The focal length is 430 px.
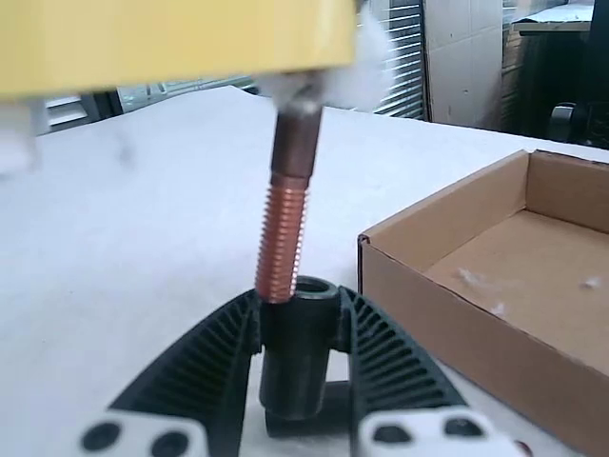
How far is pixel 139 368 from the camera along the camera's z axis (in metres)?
0.198

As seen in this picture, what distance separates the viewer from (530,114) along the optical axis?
128.8cm

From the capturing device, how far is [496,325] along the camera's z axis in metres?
0.152

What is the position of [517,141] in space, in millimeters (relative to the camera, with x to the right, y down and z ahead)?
(188, -82, 401)

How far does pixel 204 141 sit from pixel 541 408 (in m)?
0.421

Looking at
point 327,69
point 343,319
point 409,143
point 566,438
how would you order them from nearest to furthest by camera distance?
point 327,69 < point 343,319 < point 566,438 < point 409,143

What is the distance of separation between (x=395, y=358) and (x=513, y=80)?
50.64 inches

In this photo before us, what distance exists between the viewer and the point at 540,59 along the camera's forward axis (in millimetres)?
1219

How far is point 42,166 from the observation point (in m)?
0.456

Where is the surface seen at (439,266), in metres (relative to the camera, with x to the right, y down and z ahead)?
(0.067, 0.020, 0.232)

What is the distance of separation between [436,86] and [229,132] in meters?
0.567

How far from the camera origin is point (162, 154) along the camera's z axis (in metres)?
0.457

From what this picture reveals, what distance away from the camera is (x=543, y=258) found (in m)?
0.233

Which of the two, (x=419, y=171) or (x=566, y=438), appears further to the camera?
(x=419, y=171)

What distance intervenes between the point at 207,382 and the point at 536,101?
141.9cm

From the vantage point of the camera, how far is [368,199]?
32.7 cm

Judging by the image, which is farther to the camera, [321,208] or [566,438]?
[321,208]

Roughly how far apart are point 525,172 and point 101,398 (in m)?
0.258

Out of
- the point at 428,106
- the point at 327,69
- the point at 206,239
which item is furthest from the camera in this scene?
the point at 428,106

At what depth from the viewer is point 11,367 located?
203 millimetres

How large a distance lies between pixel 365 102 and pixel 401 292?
0.376 feet

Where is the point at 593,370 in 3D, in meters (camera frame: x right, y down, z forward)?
(0.084, 0.043, 0.129)

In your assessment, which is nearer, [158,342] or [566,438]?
[566,438]
